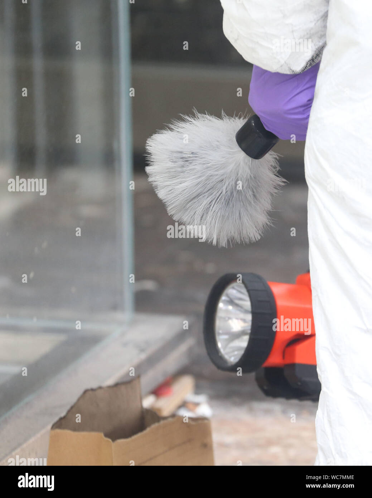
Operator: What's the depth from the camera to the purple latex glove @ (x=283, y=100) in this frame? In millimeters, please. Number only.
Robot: 909
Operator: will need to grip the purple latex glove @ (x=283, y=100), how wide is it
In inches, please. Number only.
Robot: 3.6
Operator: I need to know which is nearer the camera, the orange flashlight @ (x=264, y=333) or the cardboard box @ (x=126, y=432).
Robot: orange flashlight
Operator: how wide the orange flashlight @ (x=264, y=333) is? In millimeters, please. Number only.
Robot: 149
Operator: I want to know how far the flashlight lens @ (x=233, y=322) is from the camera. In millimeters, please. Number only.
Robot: 1113
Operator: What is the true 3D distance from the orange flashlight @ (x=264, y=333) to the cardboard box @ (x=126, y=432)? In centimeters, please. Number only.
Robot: 36.4
